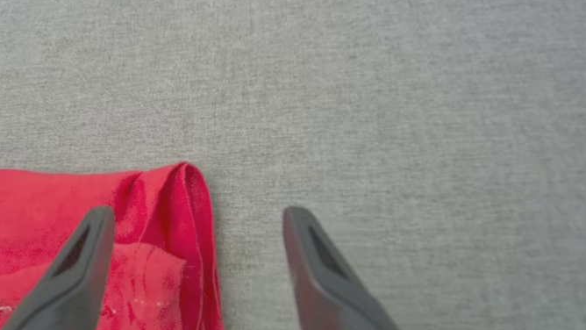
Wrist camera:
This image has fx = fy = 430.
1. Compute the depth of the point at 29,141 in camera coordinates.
18.4 cm
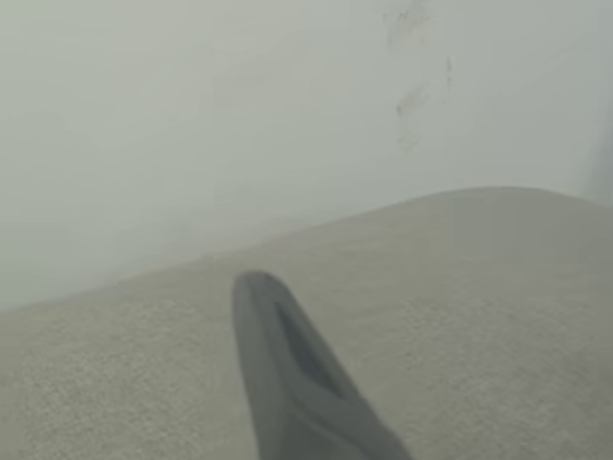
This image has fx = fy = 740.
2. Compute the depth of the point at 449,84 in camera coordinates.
81.3 cm
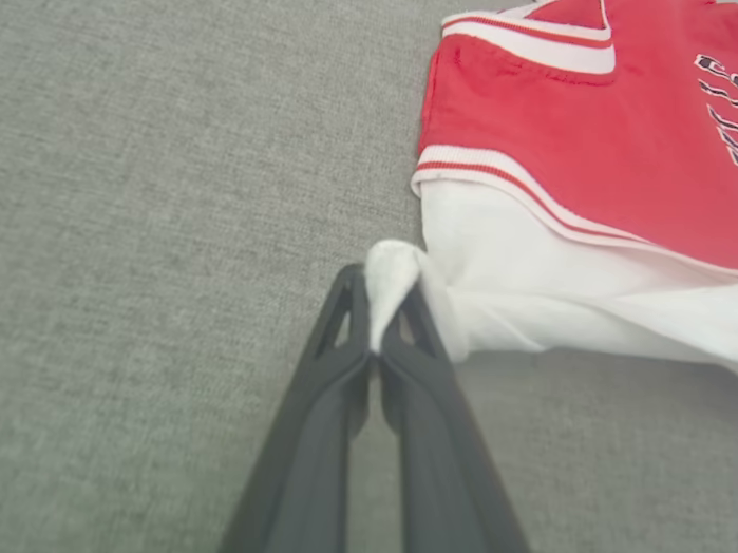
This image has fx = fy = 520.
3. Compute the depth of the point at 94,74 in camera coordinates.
15.9 cm
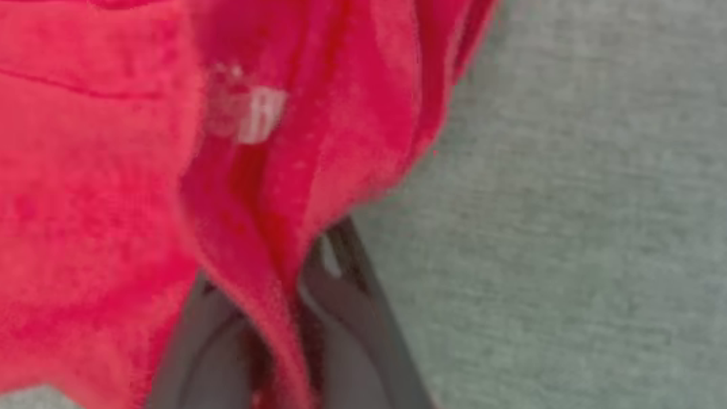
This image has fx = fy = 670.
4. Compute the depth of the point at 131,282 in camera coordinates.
11.6 cm
